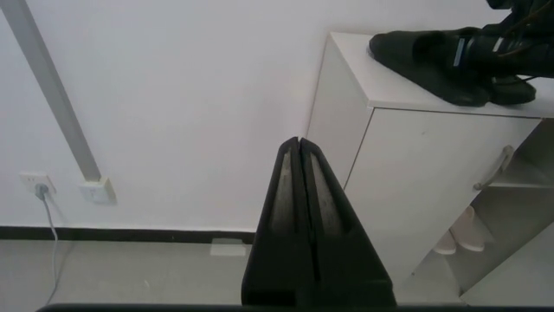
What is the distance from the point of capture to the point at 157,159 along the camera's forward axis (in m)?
0.669

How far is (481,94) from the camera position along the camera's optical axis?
1.080ft

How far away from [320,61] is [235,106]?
195 mm

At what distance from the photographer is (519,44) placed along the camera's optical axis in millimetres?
287

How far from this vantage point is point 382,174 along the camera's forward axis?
15.24 inches

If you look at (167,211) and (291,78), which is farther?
(167,211)

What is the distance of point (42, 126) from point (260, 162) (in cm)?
47.6

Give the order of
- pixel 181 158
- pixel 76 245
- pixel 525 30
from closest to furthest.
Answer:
pixel 525 30 → pixel 181 158 → pixel 76 245

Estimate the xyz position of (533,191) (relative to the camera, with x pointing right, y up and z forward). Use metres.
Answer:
(0.531, -0.066, 0.559)

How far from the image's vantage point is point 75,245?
2.720 feet

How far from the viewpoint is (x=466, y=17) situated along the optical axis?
51.6 centimetres

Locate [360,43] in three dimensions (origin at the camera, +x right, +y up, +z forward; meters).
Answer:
(0.144, 0.192, 0.461)

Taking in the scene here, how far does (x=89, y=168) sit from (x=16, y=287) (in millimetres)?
413

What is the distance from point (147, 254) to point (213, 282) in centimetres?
21.8

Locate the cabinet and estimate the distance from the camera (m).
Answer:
[415,173], 0.393 m

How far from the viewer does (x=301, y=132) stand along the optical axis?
637mm

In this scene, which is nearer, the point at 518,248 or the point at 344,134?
the point at 344,134

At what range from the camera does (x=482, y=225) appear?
2.202ft
